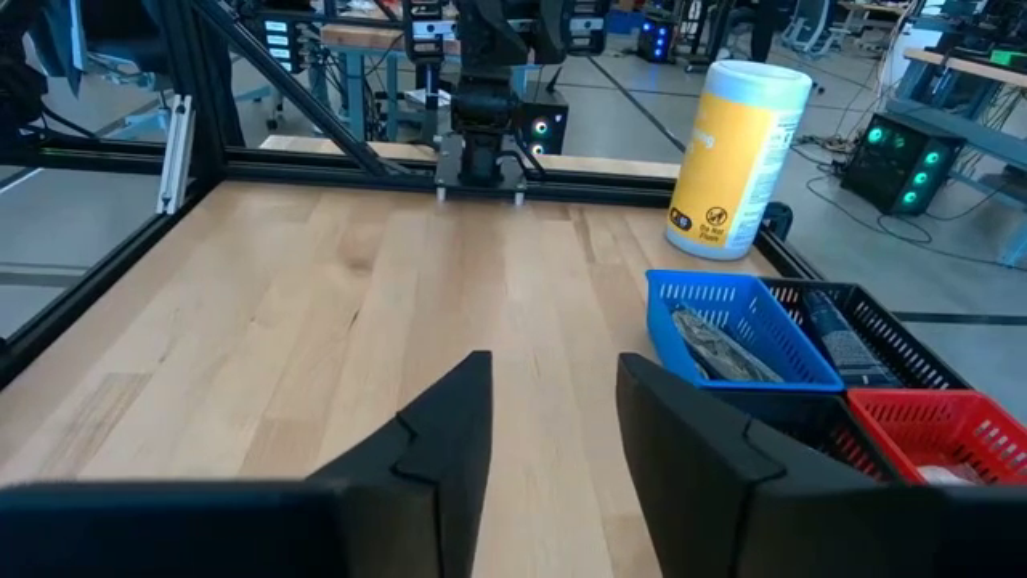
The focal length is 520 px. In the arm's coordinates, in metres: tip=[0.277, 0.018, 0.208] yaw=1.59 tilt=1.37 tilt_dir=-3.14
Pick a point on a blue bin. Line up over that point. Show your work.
Blue bin: at (729, 297)
Going straight down, the gripper lands: below the picture
Gap right in the picture ≈ 0.217 m
Gap up in the picture ≈ 0.340 m
Picture right, in the arm's axes = (cos(yaw), sin(yaw)) = (cos(1.59), sin(1.59)) = (-0.019, 1.000)
Picture up, in the arm's axes = (-sin(yaw), cos(yaw)) = (-1.000, -0.019)
Move = gap right × picture right + gap up × picture up = 0.217 × (-0.019, 1.000) + 0.340 × (-1.000, -0.019) = (-0.344, 0.211) m
New position = tip + move = (0.277, 0.018) + (-0.344, 0.211) = (-0.067, 0.229) m
Distance to move = √((-0.344)² + 0.211²) = 0.404 m
Lined up before moving (within 0.02 m)? 0.404 ≥ 0.02, so no
